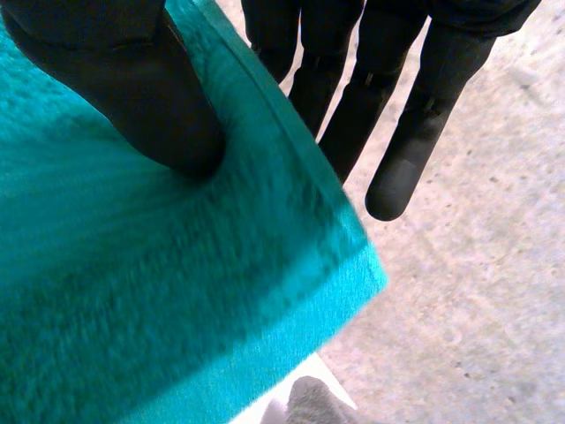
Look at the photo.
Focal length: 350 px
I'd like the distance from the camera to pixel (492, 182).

47.8 cm

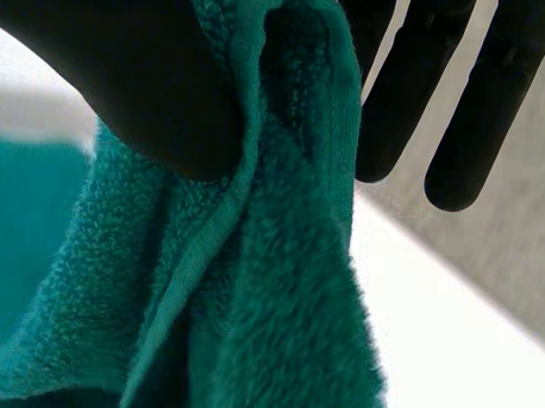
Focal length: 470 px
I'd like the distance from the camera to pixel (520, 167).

58.4 cm

